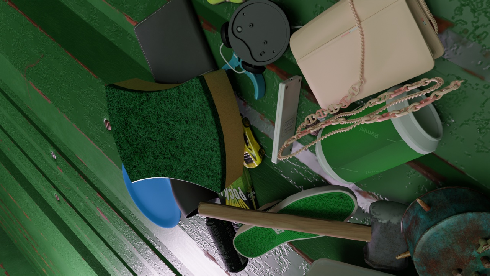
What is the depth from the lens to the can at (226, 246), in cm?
76.8
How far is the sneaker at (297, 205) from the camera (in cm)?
60.9
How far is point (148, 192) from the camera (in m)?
0.895
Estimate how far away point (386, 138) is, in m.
0.406
